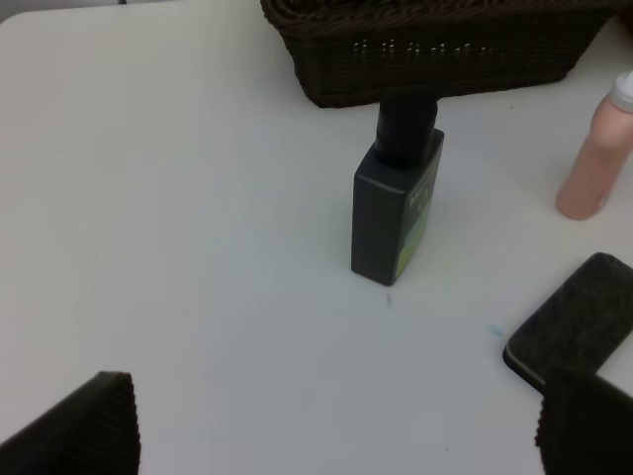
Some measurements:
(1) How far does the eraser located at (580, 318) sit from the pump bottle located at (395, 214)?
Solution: Looks like 14.6 centimeters.
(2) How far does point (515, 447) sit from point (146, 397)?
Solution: Looks like 22.7 centimeters.
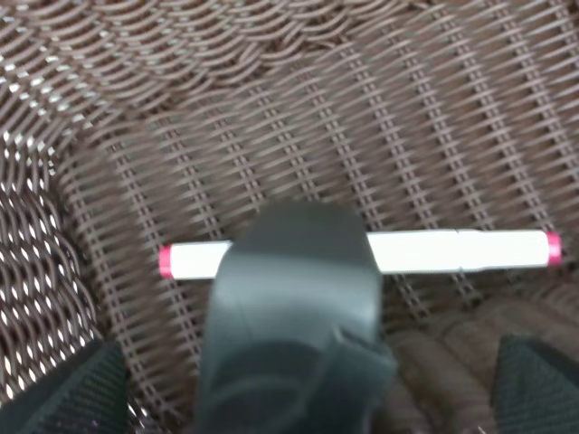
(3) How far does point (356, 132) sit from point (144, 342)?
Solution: Looks like 13.9 centimeters.
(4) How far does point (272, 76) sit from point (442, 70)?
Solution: Looks like 7.9 centimeters.
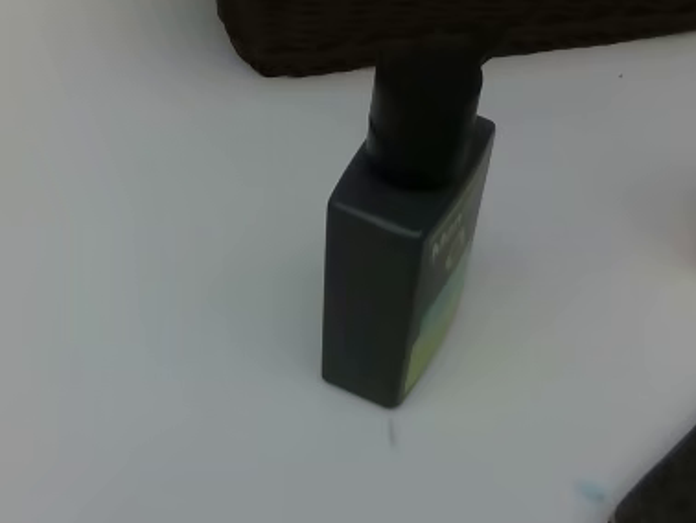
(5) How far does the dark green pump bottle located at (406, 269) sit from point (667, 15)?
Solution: Looks like 27.3 centimeters.
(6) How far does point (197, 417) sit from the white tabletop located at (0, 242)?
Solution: Looks like 12.4 centimeters.
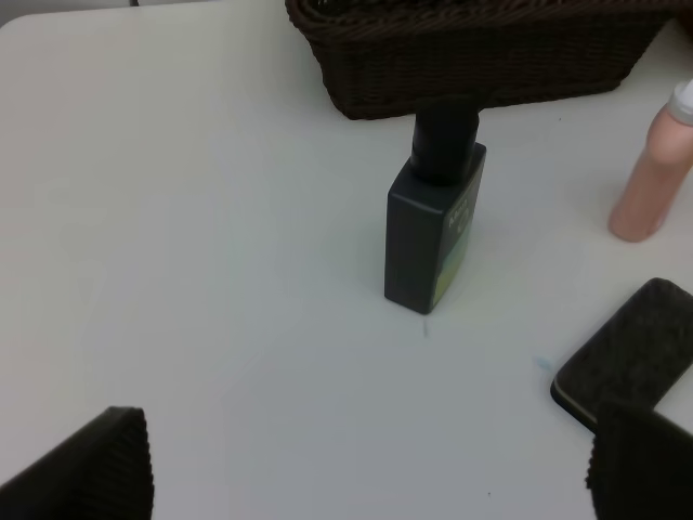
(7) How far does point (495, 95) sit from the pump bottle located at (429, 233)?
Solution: Looks like 23.1 centimeters.
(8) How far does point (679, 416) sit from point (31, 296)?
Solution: Looks like 40.8 centimeters.
